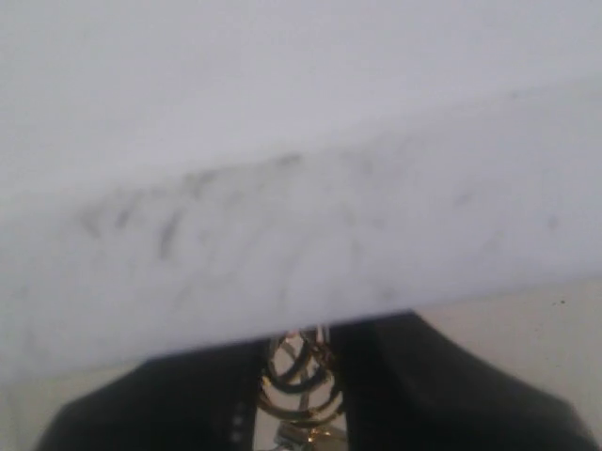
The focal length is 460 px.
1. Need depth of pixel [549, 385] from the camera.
About 27.5 centimeters
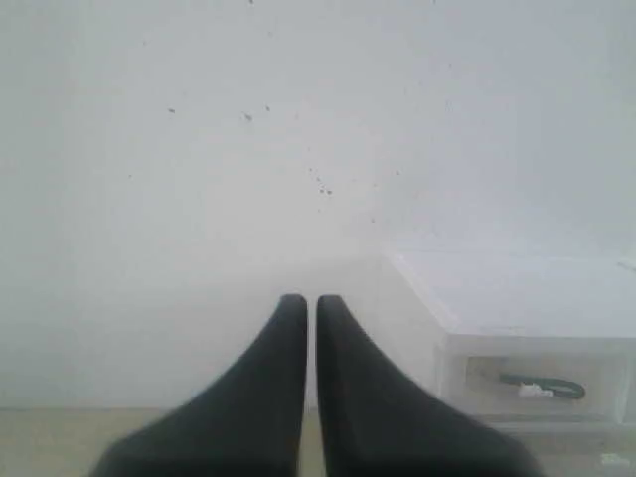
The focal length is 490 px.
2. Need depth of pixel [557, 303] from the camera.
About 51.1 centimeters
